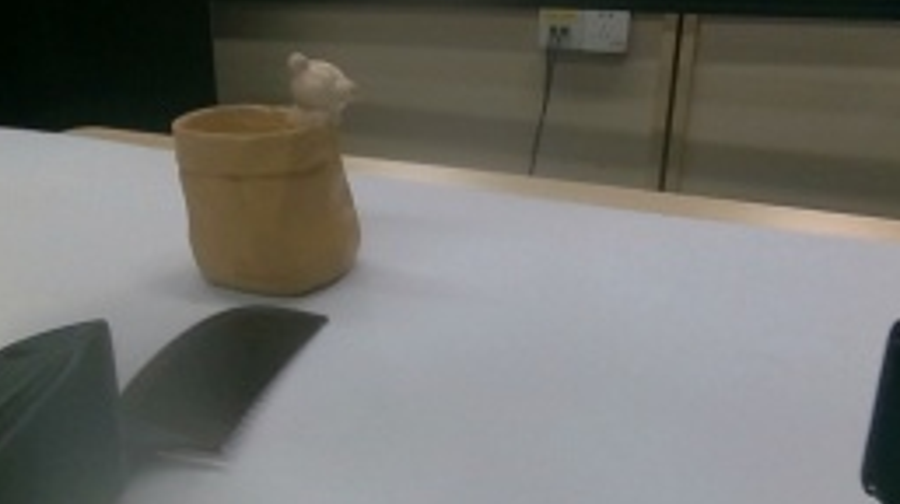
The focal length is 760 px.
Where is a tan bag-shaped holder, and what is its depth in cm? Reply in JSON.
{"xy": [271, 211], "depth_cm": 34.4}
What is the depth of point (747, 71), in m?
1.408
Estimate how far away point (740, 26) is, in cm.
138.0
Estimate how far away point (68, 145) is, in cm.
61.4
